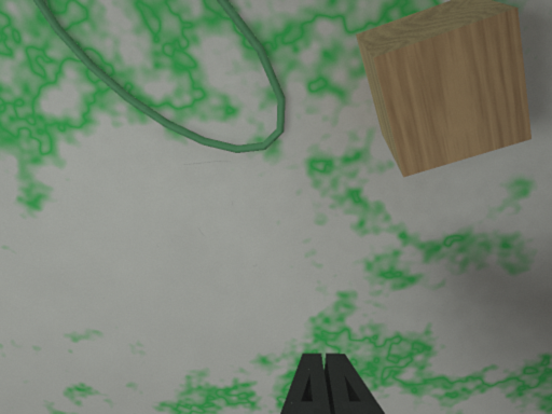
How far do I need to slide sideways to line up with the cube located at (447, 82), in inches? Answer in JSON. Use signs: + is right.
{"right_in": 1.5}
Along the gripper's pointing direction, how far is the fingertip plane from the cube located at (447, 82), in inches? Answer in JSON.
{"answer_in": 2.1}
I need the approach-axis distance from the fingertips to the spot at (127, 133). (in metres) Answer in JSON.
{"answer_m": 0.093}
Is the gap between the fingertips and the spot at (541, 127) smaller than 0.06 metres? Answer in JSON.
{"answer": false}
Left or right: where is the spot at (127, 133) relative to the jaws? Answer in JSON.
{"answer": "left"}
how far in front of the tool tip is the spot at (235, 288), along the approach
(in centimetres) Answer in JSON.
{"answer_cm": 9.1}
